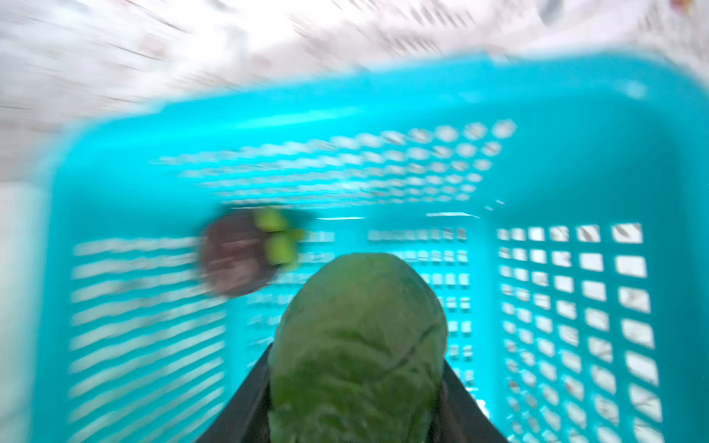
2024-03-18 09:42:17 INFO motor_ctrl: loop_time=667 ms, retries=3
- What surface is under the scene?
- A pale, patterned surface
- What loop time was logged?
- The logged loop time was 667 ms.
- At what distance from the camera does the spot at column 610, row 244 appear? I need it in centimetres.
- Looks like 10.3 cm.
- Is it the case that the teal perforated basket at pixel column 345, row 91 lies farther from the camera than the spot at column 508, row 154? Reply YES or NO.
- NO
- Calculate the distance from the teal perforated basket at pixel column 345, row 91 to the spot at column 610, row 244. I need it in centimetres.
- About 12.3 cm.
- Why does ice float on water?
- Ice floats because it is less dense than liquid water.
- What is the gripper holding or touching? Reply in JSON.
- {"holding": "rounded green object resembling a bell pepper"}
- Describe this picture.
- A gripper with dark fingers holds a rounded green object over a turquoise perforated basket that has a blurry dark purple item with a green top inside it.
